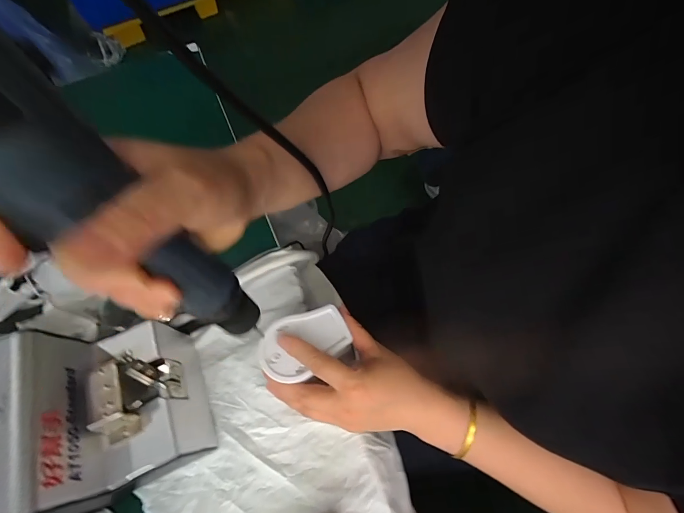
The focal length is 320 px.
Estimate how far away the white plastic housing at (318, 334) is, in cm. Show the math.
Edge pixels: (261, 365), (347, 325)
Physical size ≈ 9.4 cm
Size in the image = √((347 − 261)² + (365 − 325)²) = 95 px
Distance = focal length × physical size ÷ size in the image = 320 × 9.4 ÷ 95 = 31.7 cm
